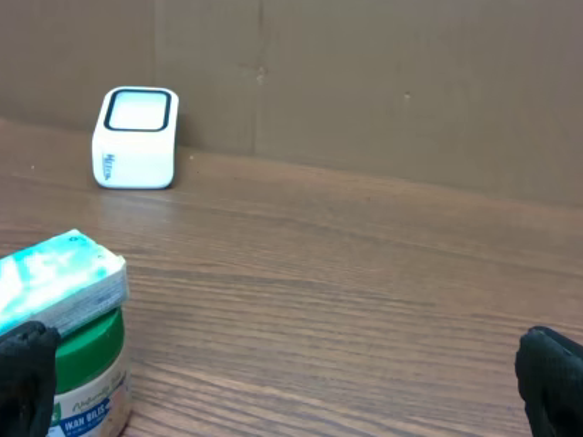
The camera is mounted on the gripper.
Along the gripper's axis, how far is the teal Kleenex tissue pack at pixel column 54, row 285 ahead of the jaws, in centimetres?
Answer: Roughly 10.2 centimetres.
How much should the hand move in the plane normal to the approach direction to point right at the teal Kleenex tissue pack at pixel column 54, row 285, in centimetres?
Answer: 11.5 centimetres left, 6.4 centimetres down.
